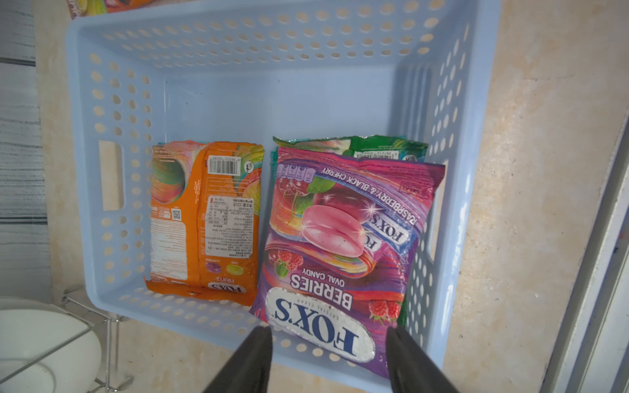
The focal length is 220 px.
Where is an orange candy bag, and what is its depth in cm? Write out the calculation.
Position in the image: (215, 205)
Endpoints: (200, 298), (209, 144)
Size in pixels = √((209 − 200)² + (298 − 144)²) = 154 px
Physical size ≈ 15.7 cm
Distance = focal length × physical size / size in pixels = 220 × 15.7 / 154 = 22.4 cm
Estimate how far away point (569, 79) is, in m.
0.175
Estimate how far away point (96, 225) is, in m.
0.223
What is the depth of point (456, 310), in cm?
21.4
